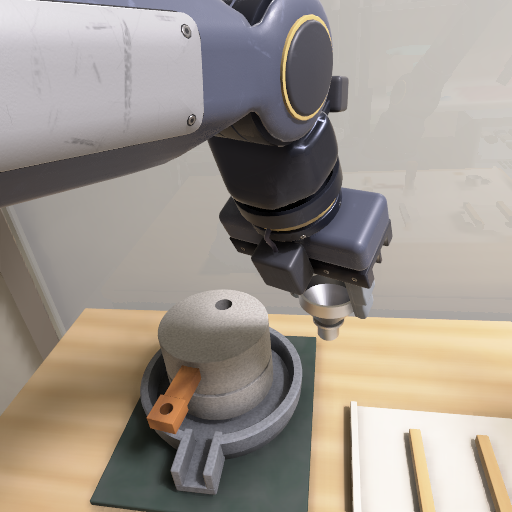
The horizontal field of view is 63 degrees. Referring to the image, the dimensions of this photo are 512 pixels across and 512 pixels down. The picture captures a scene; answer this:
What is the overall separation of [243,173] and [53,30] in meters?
0.136

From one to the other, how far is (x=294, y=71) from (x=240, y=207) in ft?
0.321

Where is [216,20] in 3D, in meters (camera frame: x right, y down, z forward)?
(-0.013, -0.080, 0.141)

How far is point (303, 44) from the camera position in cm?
16.9

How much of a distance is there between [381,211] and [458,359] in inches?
16.19

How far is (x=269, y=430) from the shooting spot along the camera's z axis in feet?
1.504

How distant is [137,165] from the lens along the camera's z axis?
146 mm

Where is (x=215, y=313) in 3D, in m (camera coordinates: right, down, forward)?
(-0.049, 0.069, 0.500)

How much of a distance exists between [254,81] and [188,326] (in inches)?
14.35

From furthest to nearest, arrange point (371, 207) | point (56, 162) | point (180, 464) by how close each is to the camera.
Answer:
point (180, 464) > point (371, 207) > point (56, 162)

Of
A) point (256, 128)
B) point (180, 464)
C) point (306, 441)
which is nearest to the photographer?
point (256, 128)

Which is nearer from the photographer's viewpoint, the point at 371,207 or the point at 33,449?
the point at 371,207

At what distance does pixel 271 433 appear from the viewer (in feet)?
1.524

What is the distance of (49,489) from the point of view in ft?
1.523

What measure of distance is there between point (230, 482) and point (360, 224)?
1.106ft

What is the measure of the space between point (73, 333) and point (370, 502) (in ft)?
1.693

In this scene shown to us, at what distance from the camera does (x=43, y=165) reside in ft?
0.366

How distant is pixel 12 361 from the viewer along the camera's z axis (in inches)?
38.02

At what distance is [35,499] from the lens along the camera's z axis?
1.495 ft

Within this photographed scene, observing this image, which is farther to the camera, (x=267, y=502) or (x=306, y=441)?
(x=306, y=441)

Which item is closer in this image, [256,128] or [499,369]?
[256,128]

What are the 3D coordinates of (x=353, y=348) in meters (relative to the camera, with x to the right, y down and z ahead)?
(0.143, 0.135, 0.609)

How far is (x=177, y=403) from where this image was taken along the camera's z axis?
403mm
